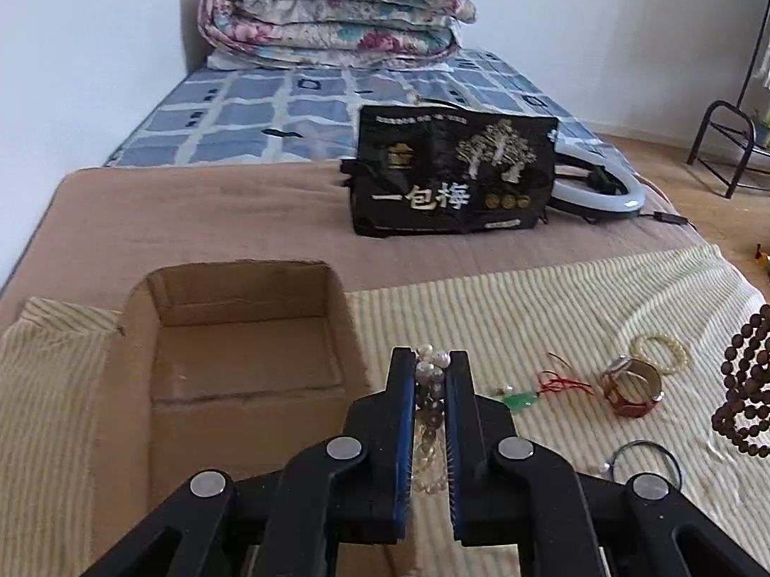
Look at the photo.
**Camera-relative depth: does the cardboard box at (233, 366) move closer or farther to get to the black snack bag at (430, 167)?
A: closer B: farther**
B

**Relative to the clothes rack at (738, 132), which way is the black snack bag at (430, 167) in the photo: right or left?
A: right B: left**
B

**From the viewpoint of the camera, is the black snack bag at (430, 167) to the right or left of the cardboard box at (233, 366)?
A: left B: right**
B

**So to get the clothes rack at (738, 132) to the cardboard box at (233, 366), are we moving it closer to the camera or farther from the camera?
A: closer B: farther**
A

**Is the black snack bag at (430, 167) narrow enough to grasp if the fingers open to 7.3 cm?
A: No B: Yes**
A

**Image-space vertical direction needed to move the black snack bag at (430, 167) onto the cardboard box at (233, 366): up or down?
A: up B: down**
B

